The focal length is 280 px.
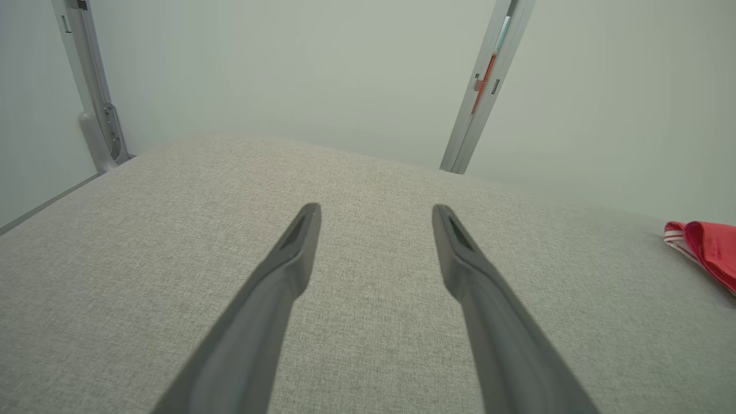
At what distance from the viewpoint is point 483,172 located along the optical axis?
2.608 ft

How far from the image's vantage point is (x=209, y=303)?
0.204 metres

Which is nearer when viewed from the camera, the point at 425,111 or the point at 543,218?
the point at 543,218

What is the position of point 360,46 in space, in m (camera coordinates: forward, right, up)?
(0.659, -0.019, 0.357)

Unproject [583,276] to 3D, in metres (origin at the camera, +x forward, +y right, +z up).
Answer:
(0.293, 0.231, -0.086)

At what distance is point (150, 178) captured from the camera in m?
0.325

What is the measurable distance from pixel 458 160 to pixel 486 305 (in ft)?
2.515

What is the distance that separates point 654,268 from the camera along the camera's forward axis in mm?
335

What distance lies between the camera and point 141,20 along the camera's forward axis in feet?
2.188

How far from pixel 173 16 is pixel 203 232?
69.8 centimetres

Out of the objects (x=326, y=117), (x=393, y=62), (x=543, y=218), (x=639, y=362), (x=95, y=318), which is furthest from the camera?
(x=326, y=117)

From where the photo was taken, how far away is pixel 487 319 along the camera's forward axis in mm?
64

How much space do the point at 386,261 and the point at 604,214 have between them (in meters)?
0.429

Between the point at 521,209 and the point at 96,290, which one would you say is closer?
the point at 96,290

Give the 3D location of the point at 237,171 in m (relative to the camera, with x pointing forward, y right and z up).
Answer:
(0.357, -0.168, 0.033)

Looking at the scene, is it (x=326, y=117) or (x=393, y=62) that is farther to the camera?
(x=326, y=117)

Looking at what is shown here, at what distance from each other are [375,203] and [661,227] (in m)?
0.518

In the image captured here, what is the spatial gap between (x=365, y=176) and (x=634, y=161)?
80.1 cm

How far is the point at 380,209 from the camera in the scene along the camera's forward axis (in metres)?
0.334

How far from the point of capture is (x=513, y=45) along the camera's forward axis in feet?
2.062

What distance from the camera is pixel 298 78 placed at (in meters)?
0.710

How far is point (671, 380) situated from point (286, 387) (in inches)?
11.99

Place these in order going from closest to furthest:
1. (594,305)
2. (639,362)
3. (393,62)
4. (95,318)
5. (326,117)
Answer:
(95,318) < (639,362) < (594,305) < (393,62) < (326,117)
